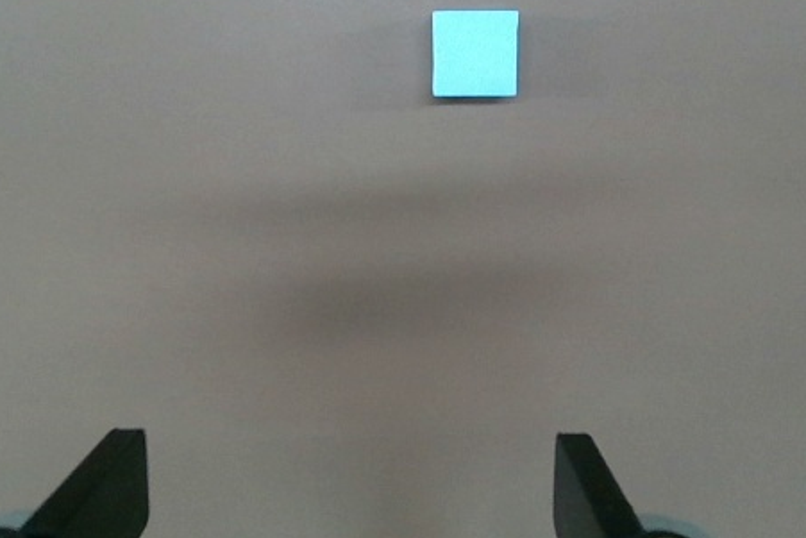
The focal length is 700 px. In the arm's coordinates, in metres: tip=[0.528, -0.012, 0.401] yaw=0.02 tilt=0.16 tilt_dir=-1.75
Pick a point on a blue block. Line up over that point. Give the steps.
Blue block: at (472, 42)
Going straight down, the gripper lands at: (399, 141)
Gap right in the picture: about 0.057 m
Gap up in the picture: about 0.079 m
Picture right, in the arm's axes = (cos(yaw), sin(yaw)) = (cos(0.02), sin(0.02)) = (1.000, 0.020)
Picture up, in the arm's axes = (-sin(yaw), cos(yaw)) = (-0.020, 1.000)
Move = gap right * picture right + gap up * picture up = 0.057 * (1.000, 0.020) + 0.079 * (-0.020, 1.000) = (0.055, 0.080) m
Target = tip + move = (0.528, -0.012) + (0.055, 0.080) = (0.583, 0.068) m
Length of the move = sqrt(0.055^2 + 0.080^2) = 0.097 m
Lined up before moving (within 0.02 m)? 0.097 >= 0.02, so no
